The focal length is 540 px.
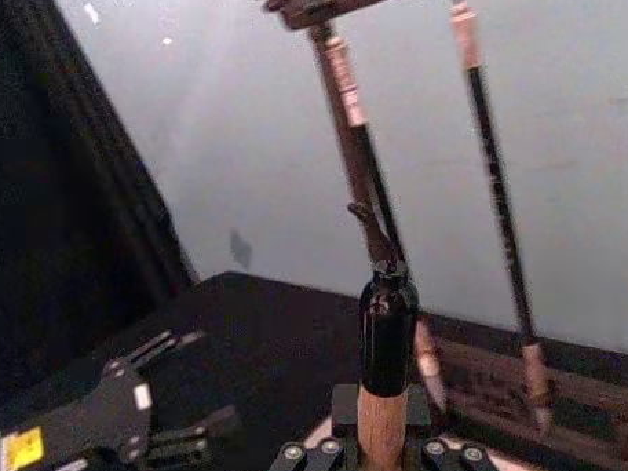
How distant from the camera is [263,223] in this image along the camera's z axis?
788 millimetres

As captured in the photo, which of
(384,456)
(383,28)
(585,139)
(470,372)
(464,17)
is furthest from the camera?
(383,28)

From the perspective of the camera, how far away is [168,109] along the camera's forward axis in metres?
0.81

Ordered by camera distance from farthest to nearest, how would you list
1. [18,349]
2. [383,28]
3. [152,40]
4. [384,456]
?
[18,349]
[152,40]
[383,28]
[384,456]

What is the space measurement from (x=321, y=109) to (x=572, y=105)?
0.889 feet

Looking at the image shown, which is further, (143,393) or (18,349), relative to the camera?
(18,349)

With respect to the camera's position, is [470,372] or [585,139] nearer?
[470,372]

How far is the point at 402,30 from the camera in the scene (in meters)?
0.46

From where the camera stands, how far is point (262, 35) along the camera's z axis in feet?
1.94

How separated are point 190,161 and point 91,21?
0.864 feet

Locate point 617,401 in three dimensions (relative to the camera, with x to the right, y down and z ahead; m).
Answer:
(0.161, 0.088, 0.276)

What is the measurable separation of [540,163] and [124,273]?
2.587 feet

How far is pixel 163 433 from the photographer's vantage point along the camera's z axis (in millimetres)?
374

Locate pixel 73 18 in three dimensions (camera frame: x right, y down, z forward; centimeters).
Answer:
(-38.1, -34.6, 88.2)

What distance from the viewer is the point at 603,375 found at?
1.456 ft

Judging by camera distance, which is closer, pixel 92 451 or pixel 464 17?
pixel 464 17

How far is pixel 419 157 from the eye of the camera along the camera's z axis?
1.692 ft

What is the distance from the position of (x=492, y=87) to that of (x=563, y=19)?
0.08 meters

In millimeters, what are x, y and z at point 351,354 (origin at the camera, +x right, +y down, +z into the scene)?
(42, 128, 586)

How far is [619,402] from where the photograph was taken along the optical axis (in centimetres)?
27.6

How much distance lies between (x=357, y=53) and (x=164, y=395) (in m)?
0.44

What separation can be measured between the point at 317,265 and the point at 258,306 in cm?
10.7

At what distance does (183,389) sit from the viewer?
25.51 inches
